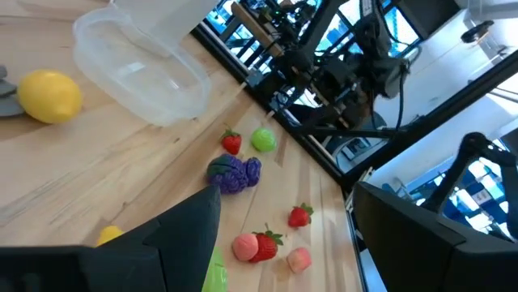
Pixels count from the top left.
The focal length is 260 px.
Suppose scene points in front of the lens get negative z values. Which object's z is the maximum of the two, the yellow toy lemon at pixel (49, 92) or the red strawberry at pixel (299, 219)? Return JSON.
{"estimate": "the yellow toy lemon"}
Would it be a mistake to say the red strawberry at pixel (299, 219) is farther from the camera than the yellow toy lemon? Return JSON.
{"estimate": "no"}
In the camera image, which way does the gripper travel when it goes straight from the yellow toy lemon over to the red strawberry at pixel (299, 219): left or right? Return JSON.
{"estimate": "right"}
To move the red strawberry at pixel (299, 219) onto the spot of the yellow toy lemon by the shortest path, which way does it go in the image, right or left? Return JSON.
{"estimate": "left"}
